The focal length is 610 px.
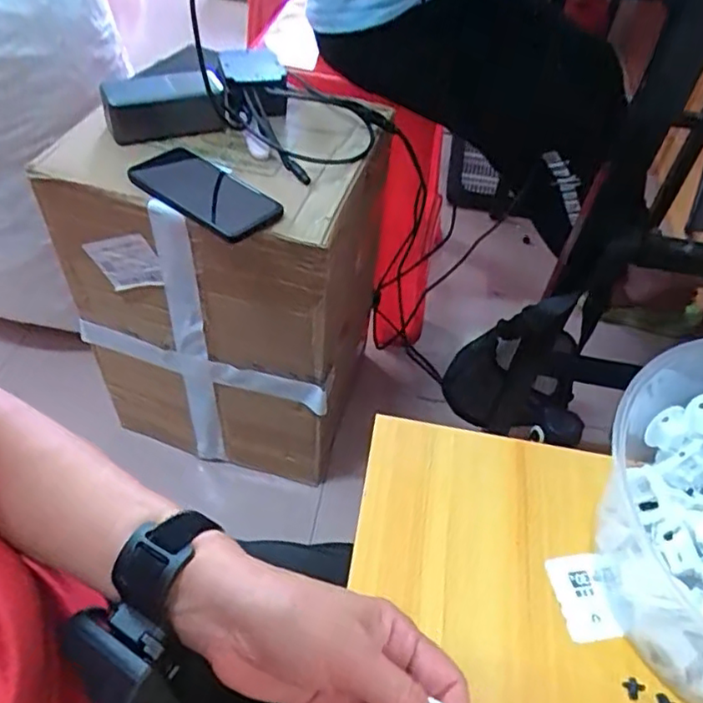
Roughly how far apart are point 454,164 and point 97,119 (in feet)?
2.85

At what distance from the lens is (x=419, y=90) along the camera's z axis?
984 mm

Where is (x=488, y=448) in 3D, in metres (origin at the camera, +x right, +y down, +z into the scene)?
(0.095, 0.068, 0.427)

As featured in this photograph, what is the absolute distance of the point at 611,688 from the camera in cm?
34.0

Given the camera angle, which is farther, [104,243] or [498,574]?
[104,243]

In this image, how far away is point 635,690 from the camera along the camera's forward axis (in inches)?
13.28

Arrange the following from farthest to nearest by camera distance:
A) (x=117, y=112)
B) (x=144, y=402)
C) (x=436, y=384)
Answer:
(x=436, y=384) → (x=144, y=402) → (x=117, y=112)

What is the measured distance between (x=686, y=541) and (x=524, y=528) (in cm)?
9.2

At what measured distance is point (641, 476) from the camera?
0.37m

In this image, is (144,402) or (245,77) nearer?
(245,77)

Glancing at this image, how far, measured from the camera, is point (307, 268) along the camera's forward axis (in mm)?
614

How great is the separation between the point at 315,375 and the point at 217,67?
0.37 meters

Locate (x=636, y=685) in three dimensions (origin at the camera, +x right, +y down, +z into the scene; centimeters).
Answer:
(15.7, 18.4, 33.8)

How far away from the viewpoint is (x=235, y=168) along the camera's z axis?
0.67 meters

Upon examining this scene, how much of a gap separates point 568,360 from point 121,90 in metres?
0.62

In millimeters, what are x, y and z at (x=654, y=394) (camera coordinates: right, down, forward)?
(203, 29, 411)

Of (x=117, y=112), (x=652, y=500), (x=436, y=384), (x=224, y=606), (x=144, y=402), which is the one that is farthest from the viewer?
(x=436, y=384)

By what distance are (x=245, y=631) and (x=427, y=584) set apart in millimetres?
142

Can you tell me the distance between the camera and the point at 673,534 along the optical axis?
0.36 m

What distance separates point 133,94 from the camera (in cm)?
65.1

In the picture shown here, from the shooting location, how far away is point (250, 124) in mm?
688

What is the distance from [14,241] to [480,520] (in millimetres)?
755

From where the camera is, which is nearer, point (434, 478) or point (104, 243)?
point (434, 478)
